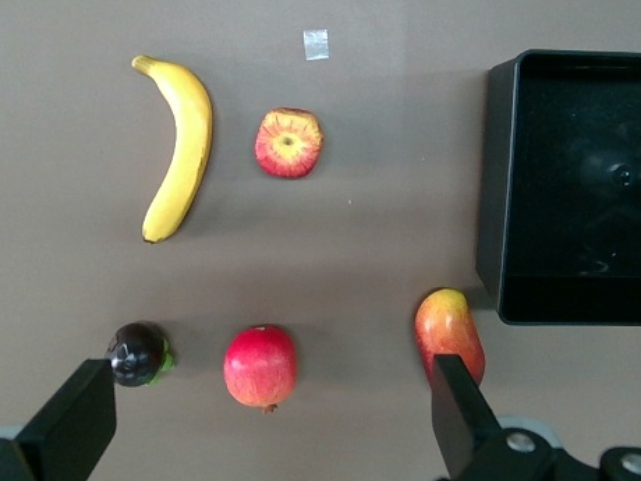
Tell me how wide the apple near (289, 134) is. A rough figure will do. Reply in plain English.

The physical width of the apple near (289, 134) comes out to 6 cm.

How far from the box near (618, 180) is the banana near (184, 92)? A rough figure will do. Reply in plain English.

The segment joining the banana near (184, 92) and the box near (618, 180) has a length of 46 cm.

